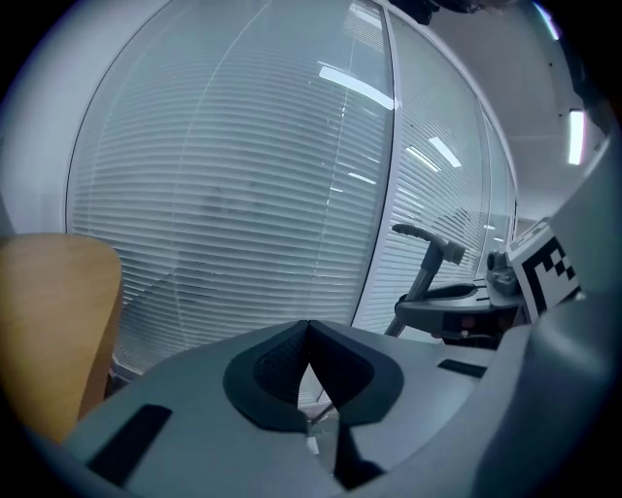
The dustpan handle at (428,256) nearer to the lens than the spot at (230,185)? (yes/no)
yes
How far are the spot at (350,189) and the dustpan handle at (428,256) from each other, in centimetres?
26.0
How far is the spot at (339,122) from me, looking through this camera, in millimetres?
294
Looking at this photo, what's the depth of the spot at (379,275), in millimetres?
418
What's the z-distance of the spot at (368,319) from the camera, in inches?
17.8
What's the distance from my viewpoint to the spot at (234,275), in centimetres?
30.9
